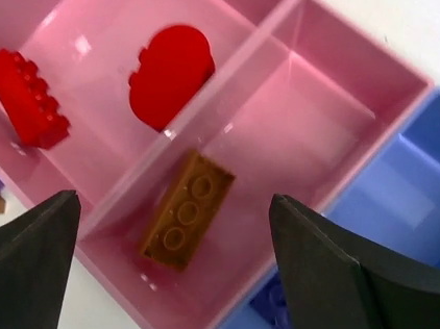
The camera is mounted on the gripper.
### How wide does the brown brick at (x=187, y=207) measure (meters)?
That'd be about 0.032m.

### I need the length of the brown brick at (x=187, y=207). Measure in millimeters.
That's around 69mm.

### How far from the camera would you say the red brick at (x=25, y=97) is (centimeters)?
Close to 25.3cm.

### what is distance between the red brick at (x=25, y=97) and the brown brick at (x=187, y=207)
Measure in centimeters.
I'd say 12.0cm.

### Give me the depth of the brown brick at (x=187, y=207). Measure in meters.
Its depth is about 0.248m.

